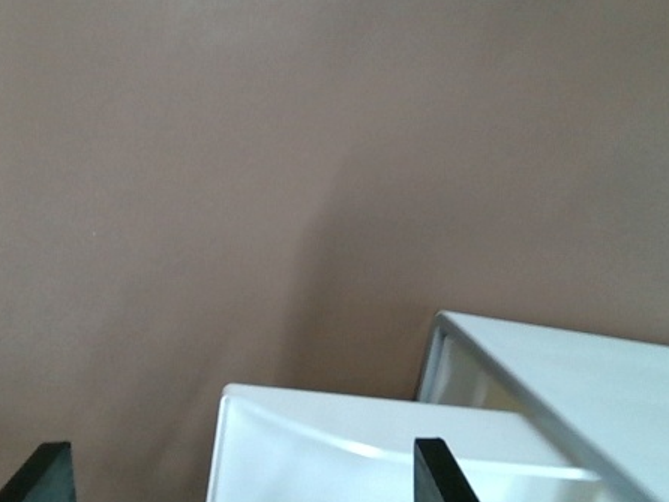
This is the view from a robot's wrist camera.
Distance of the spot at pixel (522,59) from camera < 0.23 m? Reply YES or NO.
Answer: NO
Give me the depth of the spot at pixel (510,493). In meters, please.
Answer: 0.314 m
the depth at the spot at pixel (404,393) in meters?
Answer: 0.487 m
